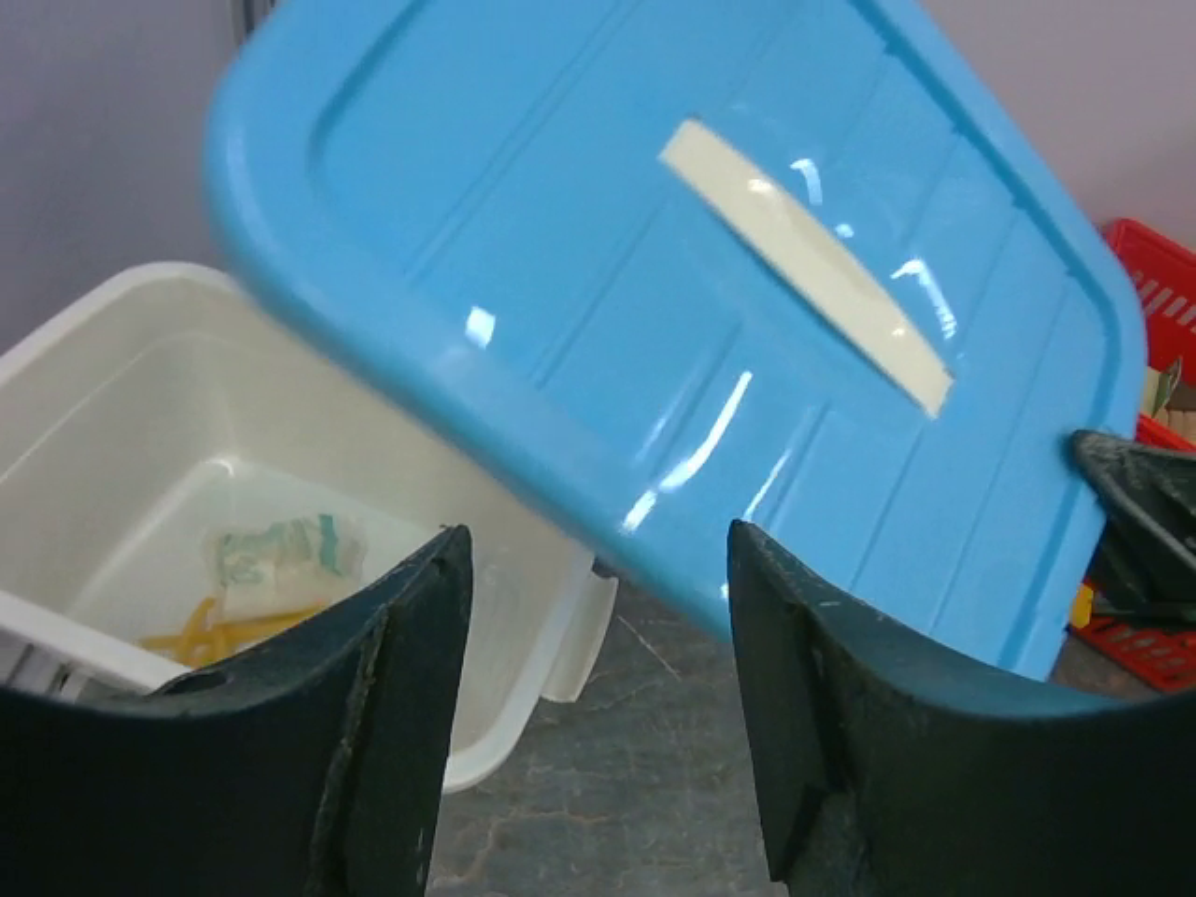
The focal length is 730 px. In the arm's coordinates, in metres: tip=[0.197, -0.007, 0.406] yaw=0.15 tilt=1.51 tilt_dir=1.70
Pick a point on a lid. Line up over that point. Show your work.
Lid: at (445, 197)
Spot straight below the gripper: (442, 852)
Error right in the image ≈ -0.044 m
Error up in the image ≈ 0.096 m
Image right, in the arm's axes = (cos(yaw), sin(yaw)) = (cos(0.15), sin(0.15)) = (0.989, 0.149)
Image up, in the arm's axes = (-sin(yaw), cos(yaw)) = (-0.149, 0.989)
Move = error right × image right + error up × image up = -0.044 × (0.989, 0.149) + 0.096 × (-0.149, 0.989) = (-0.058, 0.088) m
Goal = tip + move = (0.197, -0.007) + (-0.058, 0.088) = (0.139, 0.081) m
Distance to move = √((-0.058)² + 0.088²) = 0.105 m
Lined up before moving (within 0.02 m)? 0.105 ≥ 0.02, so no
